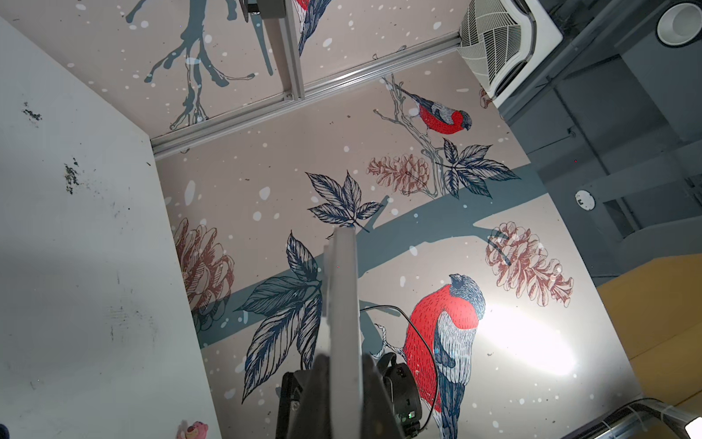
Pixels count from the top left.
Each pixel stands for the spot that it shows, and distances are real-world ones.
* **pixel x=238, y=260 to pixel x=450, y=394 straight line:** 58.8 centimeters
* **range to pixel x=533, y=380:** 75.0 centimeters
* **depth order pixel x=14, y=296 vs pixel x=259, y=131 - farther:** pixel x=259, y=131
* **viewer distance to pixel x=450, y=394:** 73.1 centimeters
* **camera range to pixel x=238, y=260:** 75.8 centimeters
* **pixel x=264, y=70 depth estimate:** 72.4 centimeters
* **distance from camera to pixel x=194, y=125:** 79.4 centimeters
